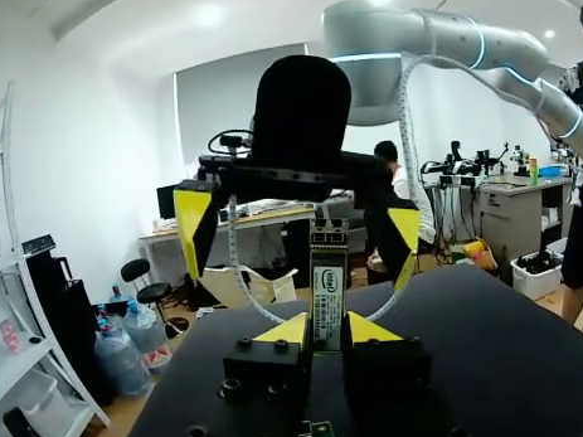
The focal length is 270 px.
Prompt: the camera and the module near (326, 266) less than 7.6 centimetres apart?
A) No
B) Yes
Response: A

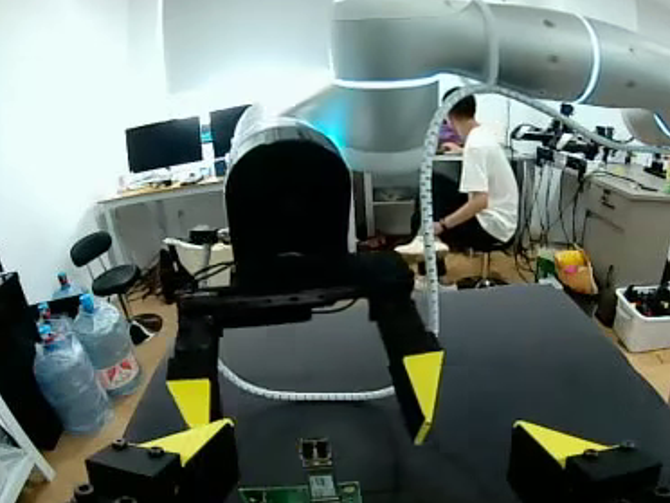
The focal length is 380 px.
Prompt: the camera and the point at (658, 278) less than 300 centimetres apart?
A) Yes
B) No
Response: A

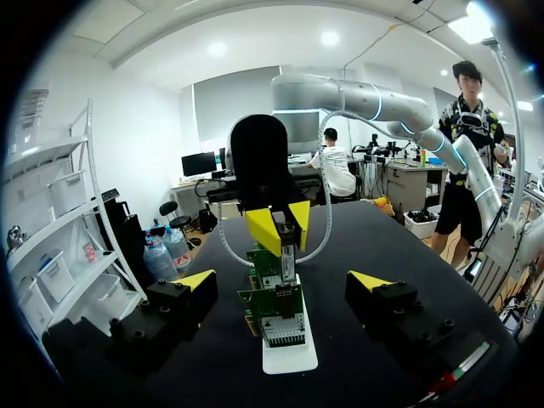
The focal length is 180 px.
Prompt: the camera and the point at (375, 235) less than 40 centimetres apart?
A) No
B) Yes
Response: A

